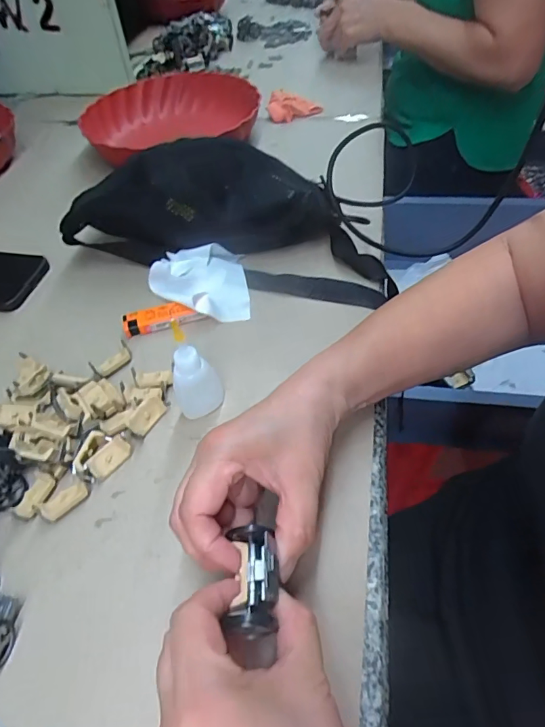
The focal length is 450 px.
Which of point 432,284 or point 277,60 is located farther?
point 277,60

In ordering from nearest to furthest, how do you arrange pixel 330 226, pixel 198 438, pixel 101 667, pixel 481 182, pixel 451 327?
pixel 101 667 < pixel 451 327 < pixel 198 438 < pixel 330 226 < pixel 481 182

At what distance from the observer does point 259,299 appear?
0.43 meters

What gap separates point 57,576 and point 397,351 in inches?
10.19

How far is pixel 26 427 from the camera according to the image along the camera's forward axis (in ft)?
1.13

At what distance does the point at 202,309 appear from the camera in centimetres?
41.1

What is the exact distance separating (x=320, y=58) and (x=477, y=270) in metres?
0.76

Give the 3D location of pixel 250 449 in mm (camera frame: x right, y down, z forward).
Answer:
(-12, 46, 240)

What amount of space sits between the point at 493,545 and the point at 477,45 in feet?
2.32

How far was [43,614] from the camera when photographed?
0.27m

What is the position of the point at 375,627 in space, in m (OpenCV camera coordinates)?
(0.058, 0.149, 0.253)

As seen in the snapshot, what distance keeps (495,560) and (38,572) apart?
0.970 ft

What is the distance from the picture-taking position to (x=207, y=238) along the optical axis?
1.467 feet

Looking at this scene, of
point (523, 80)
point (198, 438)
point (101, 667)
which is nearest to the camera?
point (101, 667)

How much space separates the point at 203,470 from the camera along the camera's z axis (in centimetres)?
23.4

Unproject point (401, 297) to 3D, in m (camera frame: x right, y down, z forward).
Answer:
(0.095, -0.048, 0.337)

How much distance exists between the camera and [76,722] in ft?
0.77

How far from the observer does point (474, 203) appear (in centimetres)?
76.7

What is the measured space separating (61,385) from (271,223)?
24.2 centimetres

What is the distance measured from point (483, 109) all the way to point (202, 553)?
0.89 meters

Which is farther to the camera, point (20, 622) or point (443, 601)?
point (443, 601)

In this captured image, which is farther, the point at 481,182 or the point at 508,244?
the point at 481,182

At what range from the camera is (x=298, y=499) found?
0.782 feet
